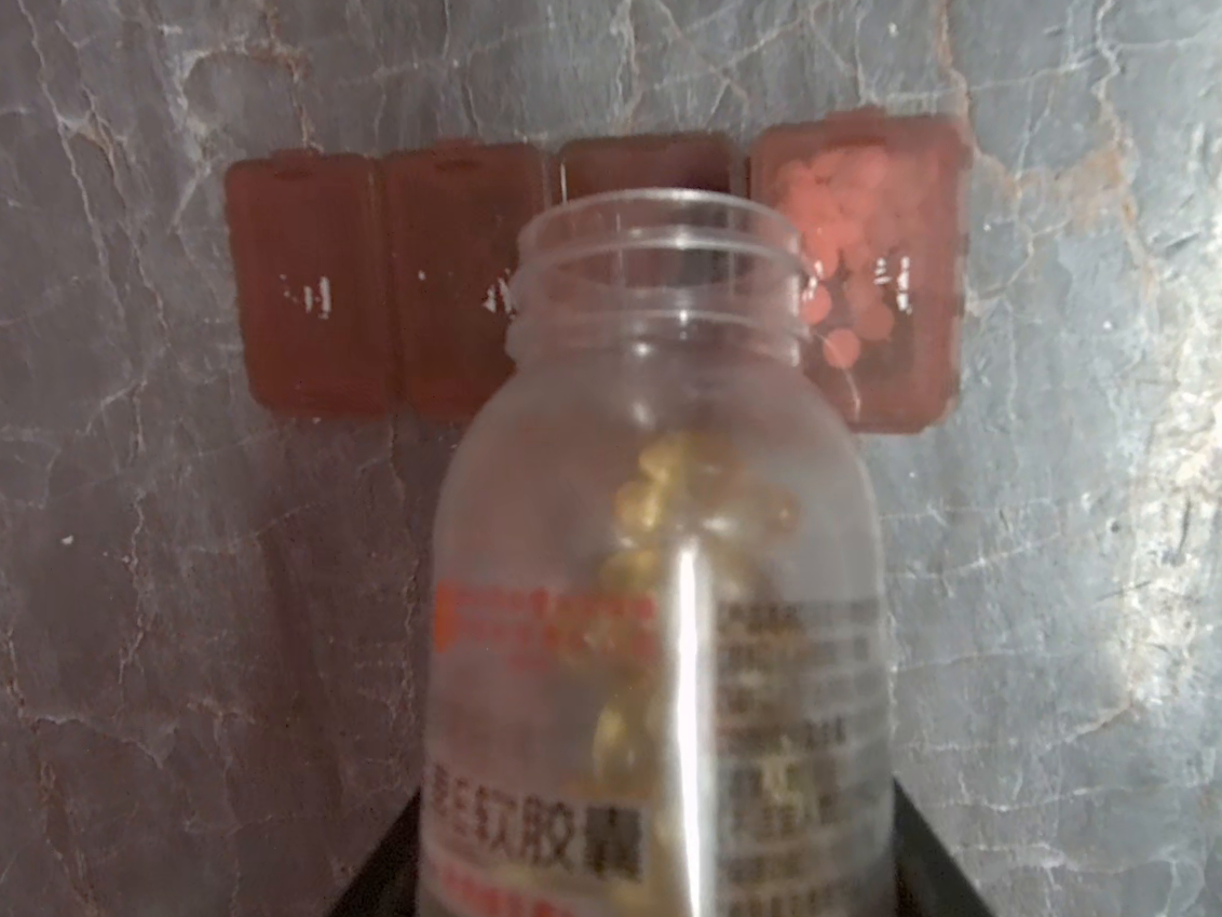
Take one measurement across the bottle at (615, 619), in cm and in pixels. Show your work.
Physical span ~ 4.4 cm
Endpoints: (431, 619), (883, 619)
Apparent span = 883 - 431 = 452 px
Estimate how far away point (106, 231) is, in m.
0.155
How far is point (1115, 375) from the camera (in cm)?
11.5
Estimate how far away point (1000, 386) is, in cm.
11.9
